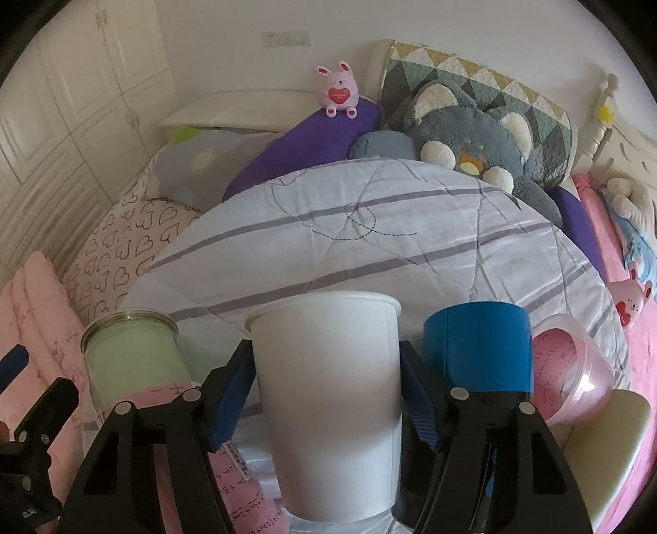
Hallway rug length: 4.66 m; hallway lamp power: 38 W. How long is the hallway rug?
The hallway rug is 4.66 m long.

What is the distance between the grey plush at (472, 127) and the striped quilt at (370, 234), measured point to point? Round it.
23in

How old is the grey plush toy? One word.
Unknown

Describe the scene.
A gripper with black jaws is at a white paper cup, with a green container, a blue-topped item and a pink cup nearby. Behind them is a bed with a white striped quilt, pillows and plush toys. White cabinets stand on the left.

